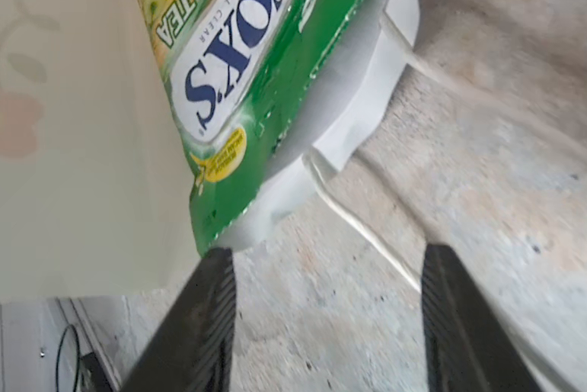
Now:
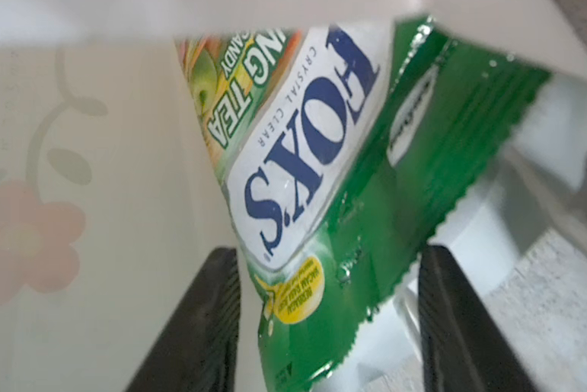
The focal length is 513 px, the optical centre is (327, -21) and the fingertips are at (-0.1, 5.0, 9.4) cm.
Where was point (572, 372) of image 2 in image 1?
[426, 178]
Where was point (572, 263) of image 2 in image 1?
[429, 98]
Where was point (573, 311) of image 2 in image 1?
[429, 133]
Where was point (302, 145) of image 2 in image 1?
[235, 37]
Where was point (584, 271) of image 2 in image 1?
[437, 101]
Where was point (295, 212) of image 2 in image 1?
[227, 90]
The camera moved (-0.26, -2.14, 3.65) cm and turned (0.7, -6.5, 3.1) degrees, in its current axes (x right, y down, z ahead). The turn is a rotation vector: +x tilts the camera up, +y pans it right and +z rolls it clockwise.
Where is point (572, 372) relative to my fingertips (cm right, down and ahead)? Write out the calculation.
In image 1: (426, 178)
Lens distortion: small
With the camera's turn undone = (426, 178) rotated by (-0.7, 6.5, -3.1) degrees = (500, 184)
Disparity in y = 184 - 372 = -188 px
Pixels from centre = 184 - (-21) = 205 px
Depth = (focal length * move down - pixels from centre * move ahead) / disparity = (513 * (-2.14) - 205 * 3.65) / (-188) = (-1097.82 - 748.25) / (-188) = -1846.07 / (-188) = 9.8 cm
Right of the camera ≈ 4.7 cm
Down from the camera ≈ 7.0 cm
Offset = (right, down, depth) - fingertips = (4.7, 7.0, 9.8) - (-0.1, 5.0, 9.4) = (4.8, 2.0, 0.4) cm
Would the fingertips close on that exact spot? no
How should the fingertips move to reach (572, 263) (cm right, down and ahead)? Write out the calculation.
In image 1: (429, 98)
Lens distortion: small
With the camera's turn undone = (429, 98) rotated by (-0.7, 6.5, -3.1) degrees = (498, 101)
Disparity in y = 101 - 263 = -162 px
Pixels from centre = 101 - (-21) = 122 px
Depth = (focal length * move down - pixels from centre * move ahead) / disparity = (513 * (-2.14) - 122 * 3.65) / (-162) = (-1097.82 - 445.3) / (-162) = -1543.12 / (-162) = 9.5 cm
Right of the camera ≈ 4.6 cm
Down from the camera ≈ 4.9 cm
Offset = (right, down, depth) - fingertips = (4.6, 4.9, 9.5) - (-0.1, 5.0, 9.4) = (4.7, -0.1, 0.1) cm
Would the fingertips close on that exact spot? maybe
